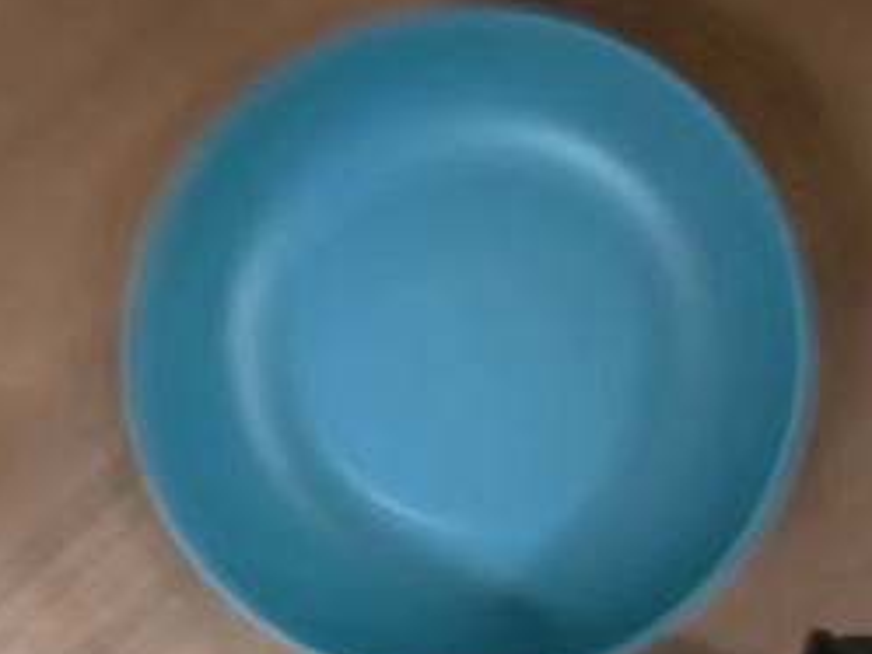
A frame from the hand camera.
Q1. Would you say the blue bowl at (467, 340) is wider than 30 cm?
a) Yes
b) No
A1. b) No

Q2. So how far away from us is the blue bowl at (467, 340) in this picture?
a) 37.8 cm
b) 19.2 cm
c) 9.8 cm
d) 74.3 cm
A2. a) 37.8 cm

